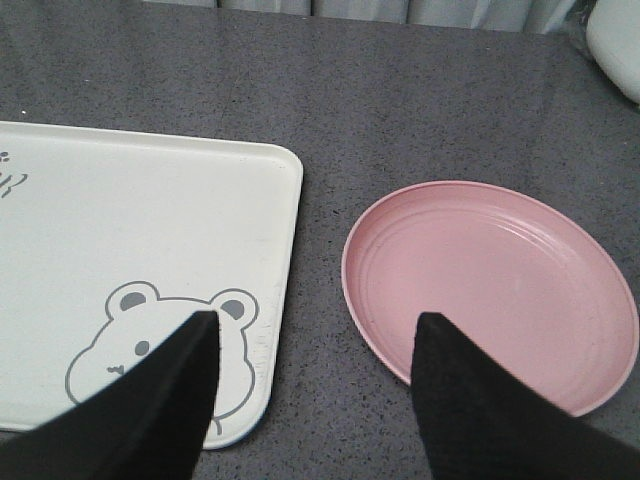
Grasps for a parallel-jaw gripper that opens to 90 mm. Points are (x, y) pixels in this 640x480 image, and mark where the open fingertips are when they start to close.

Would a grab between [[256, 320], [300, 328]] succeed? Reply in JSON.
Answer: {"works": true}

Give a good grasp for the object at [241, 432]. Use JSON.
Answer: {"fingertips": [[261, 310], [299, 318]]}

